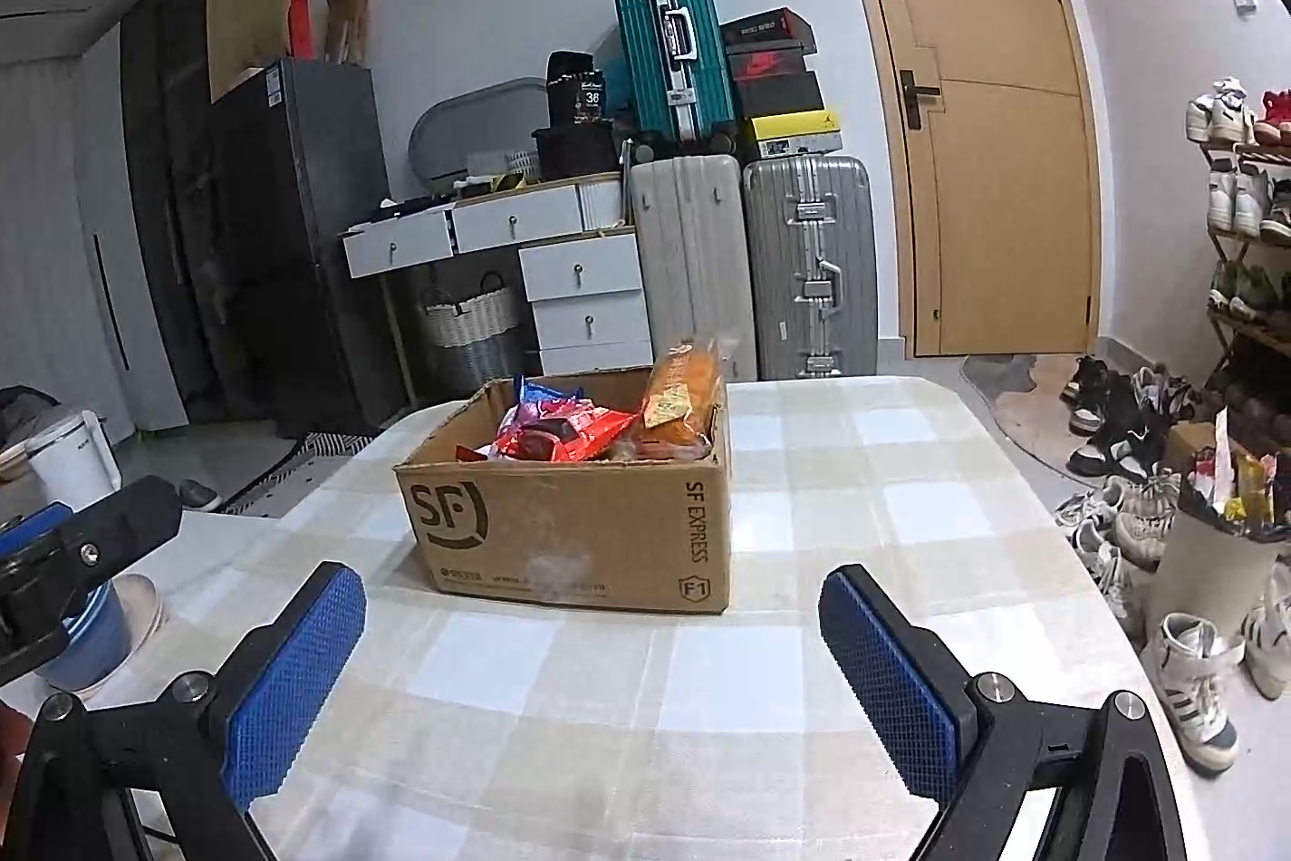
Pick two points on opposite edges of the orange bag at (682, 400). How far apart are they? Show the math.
Actual size ≈ 4.4 cm
Opposite edges: (644, 395), (714, 405)
Size in pixels = √((714 - 644)² + (405 - 395)²) = 71 px
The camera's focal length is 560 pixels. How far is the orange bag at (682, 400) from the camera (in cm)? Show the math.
Distance from the camera = focal length · actual size / size in pixels = 560 · 4.4 / 71 = 34.7 cm
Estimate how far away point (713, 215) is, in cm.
146.0
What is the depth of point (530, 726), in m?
0.256
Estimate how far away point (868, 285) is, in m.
1.436
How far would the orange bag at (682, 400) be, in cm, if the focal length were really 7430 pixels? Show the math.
Distance from the camera = focal length · actual size / size in pixels = 7430 · 4.4 / 71 = 460.5 cm
